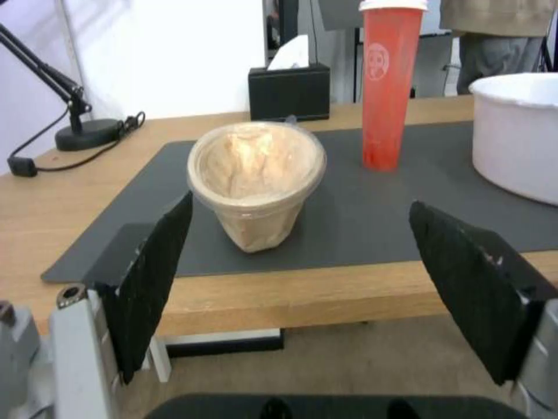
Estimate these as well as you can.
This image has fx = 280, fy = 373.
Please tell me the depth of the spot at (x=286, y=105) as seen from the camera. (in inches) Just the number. 26.8
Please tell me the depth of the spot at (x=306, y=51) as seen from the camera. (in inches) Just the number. 28.0
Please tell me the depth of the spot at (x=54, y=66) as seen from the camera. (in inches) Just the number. 30.2
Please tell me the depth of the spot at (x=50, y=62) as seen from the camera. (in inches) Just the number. 30.0
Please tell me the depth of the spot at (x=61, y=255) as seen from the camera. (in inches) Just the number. 12.7
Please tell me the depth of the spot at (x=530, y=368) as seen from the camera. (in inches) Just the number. 2.8
